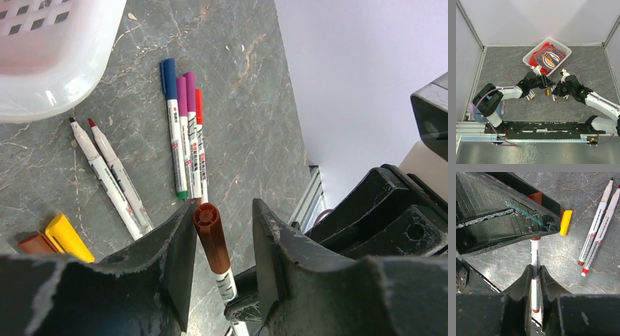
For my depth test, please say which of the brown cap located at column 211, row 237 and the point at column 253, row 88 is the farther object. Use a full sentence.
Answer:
In terms of distance to the camera, between the brown cap located at column 211, row 237 and the point at column 253, row 88 the larger belongs to the point at column 253, row 88.
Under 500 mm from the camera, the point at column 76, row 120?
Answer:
yes
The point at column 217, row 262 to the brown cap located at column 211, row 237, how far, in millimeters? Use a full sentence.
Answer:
Measured in 3D, the distance from the point at column 217, row 262 to the brown cap located at column 211, row 237 is 21 mm.
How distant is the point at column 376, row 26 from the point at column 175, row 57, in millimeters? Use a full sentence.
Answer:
distance from the point at column 175, row 57 to the point at column 376, row 26 is roughly 420 mm
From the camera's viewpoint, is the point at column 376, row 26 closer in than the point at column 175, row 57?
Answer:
no
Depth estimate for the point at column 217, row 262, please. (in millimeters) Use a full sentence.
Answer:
Seen from the camera, the point at column 217, row 262 lies at a depth of 133 mm.
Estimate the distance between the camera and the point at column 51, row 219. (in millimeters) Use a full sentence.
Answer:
The point at column 51, row 219 is at a depth of 180 mm.
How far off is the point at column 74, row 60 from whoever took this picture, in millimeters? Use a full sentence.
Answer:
From the look of it, the point at column 74, row 60 is 95 mm from the camera.
